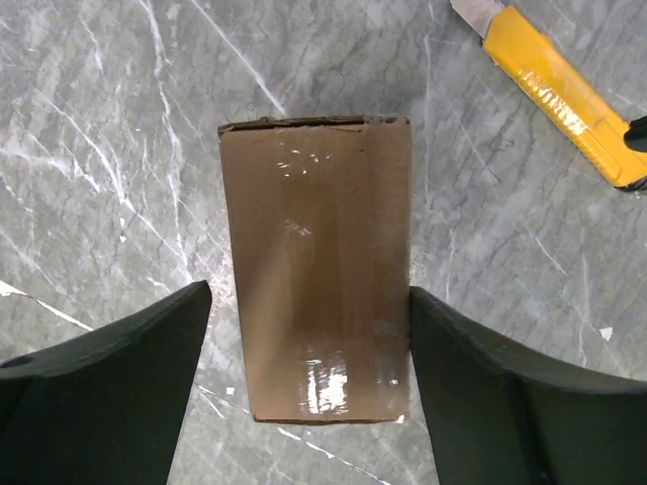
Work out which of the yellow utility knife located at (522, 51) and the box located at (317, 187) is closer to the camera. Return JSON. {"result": "box"}
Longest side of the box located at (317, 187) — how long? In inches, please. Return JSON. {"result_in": 4.3}
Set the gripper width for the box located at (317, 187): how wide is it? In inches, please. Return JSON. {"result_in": 2.3}
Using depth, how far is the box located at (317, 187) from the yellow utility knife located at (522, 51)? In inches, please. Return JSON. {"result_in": 5.8}
